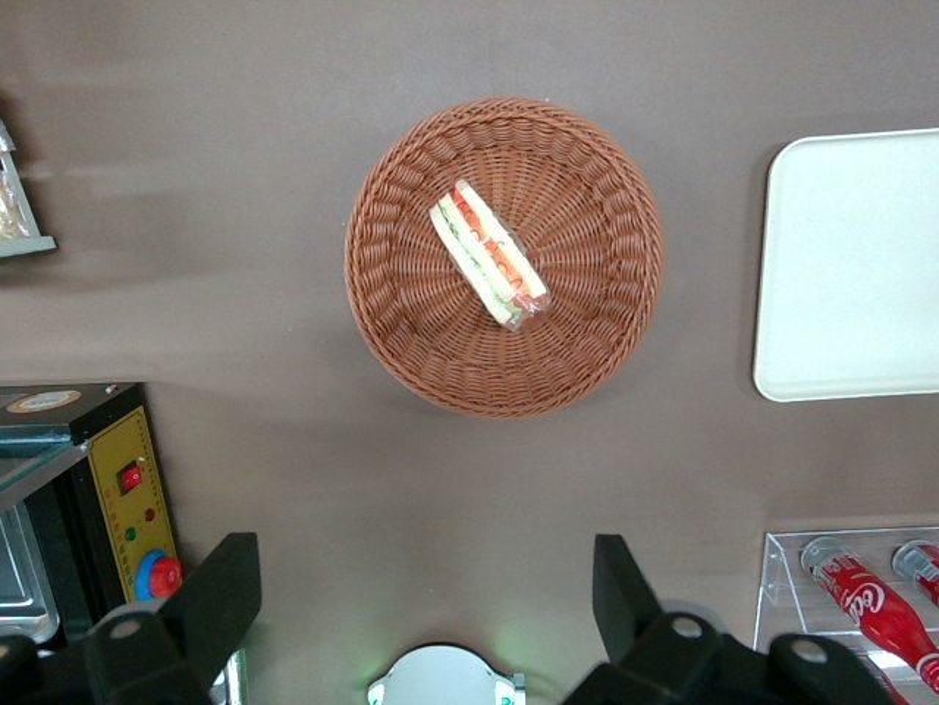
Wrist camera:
[request] If you rescaled a life-size picture of the basket at pixel (396, 323) to the real size of the sandwich, would it get bigger?
[reply] No
[request] Which one would leave less free room on a small plate if set down on it, the basket at pixel (396, 323) or the sandwich?
[reply] The basket
